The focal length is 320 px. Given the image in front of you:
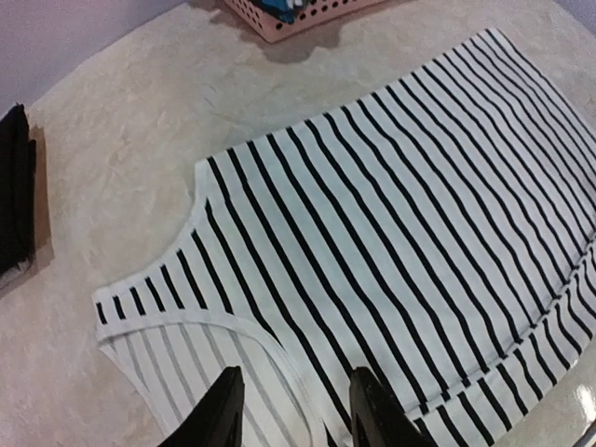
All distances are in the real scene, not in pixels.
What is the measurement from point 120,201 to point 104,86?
18.4 centimetres

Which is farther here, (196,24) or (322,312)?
(196,24)

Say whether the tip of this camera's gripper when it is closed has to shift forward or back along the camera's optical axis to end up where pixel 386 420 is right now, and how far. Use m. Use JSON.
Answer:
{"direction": "back", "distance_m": 0.029}

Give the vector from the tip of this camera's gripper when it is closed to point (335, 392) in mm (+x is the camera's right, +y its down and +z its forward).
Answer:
(28, 72, 110)

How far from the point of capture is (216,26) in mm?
345

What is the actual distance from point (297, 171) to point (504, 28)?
0.362 metres

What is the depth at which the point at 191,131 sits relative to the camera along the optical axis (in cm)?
29.0

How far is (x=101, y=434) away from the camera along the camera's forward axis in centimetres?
20.1

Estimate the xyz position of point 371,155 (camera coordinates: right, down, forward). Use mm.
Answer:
(64, -53, 261)

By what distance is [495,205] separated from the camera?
9.24 inches

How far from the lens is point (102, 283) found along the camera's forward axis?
247 mm

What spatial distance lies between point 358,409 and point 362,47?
338mm

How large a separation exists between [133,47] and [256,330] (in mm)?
397

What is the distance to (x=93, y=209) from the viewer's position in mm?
274

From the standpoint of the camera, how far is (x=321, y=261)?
0.236 meters

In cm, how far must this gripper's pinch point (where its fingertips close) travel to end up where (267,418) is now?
14.5

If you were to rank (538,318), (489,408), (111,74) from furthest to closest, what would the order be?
1. (111,74)
2. (538,318)
3. (489,408)

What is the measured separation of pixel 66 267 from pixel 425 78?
410mm

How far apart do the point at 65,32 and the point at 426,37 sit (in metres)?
0.492

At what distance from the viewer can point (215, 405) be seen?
70 mm

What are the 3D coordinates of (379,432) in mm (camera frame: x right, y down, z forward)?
(21, 55, 66)

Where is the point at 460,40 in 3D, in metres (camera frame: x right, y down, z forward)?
(0.199, -0.216, 0.307)

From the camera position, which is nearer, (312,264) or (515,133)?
(312,264)

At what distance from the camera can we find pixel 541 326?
0.189m

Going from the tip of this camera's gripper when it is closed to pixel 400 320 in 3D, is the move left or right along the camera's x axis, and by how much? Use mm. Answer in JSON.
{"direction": "right", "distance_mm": 76}

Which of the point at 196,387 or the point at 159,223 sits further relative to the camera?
the point at 159,223

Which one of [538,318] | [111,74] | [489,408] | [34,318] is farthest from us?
[111,74]
